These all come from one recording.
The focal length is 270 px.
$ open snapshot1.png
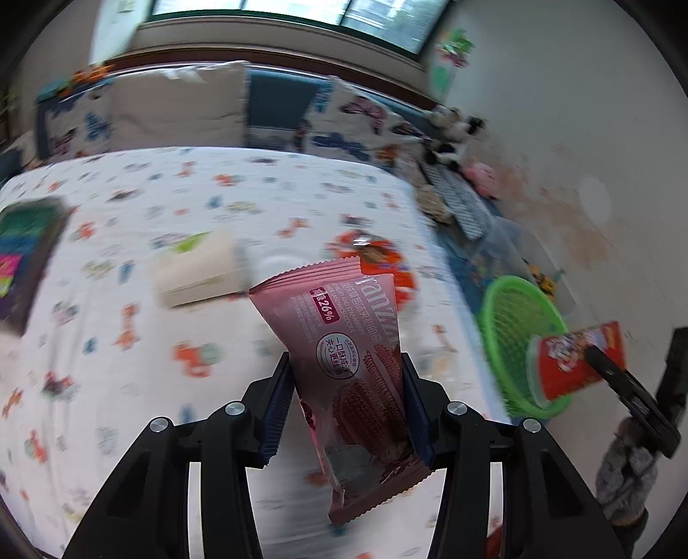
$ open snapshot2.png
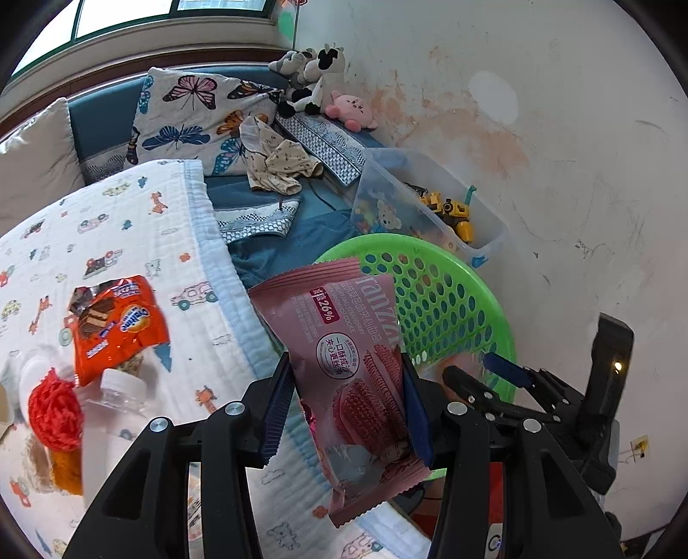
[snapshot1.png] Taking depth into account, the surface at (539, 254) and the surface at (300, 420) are 112.5cm apart.
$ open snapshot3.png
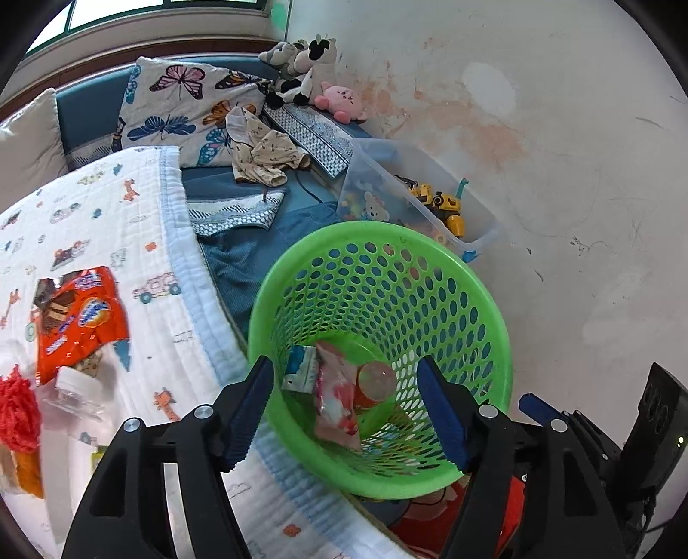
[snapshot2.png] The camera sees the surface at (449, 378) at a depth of 19.8cm.
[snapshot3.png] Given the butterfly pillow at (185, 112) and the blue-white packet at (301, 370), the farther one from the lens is the butterfly pillow.
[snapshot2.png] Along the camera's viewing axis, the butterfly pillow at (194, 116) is 68.8cm out.
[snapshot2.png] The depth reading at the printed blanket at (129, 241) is 23.8cm.
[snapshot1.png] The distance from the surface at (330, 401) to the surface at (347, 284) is 5.2cm.
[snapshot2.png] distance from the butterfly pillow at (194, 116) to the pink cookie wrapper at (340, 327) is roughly 102.4cm
